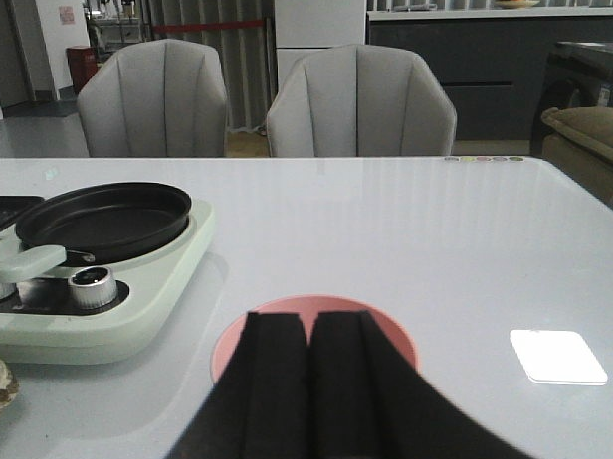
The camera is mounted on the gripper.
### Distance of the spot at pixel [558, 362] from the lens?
15.8 in

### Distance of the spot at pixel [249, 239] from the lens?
23.9 in

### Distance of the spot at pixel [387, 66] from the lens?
50.6 in

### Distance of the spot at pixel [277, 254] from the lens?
22.5 in

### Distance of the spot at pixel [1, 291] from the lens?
15.1 in

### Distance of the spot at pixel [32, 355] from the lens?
14.4 in

